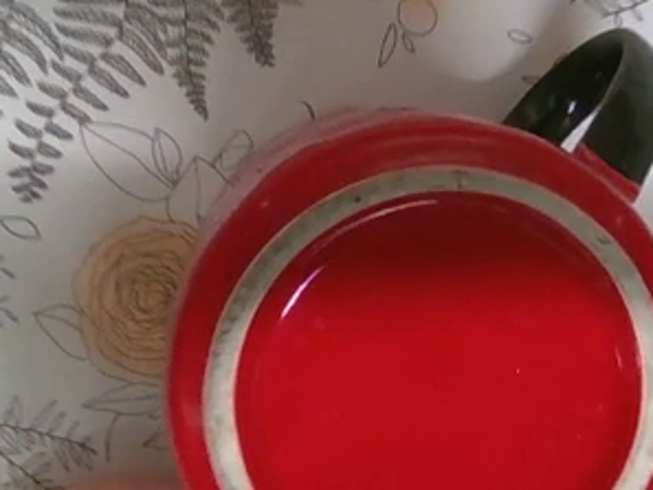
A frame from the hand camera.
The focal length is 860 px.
Compare pixel [71, 407] with pixel [245, 231]: which one is closer to the camera?
Pixel [245, 231]

Along the viewing direction, how far away is the mug at [429, 370]?
126 mm

Calculate the distance from pixel [71, 407] to pixel [245, 231].
108 mm

camera to pixel [269, 293] distance pls
122 mm

What is the distance between the camera and pixel [528, 326]?
125 mm

What's the camera depth reading for pixel [645, 370]?
126 mm

Depth to pixel [262, 205], please.
122 mm

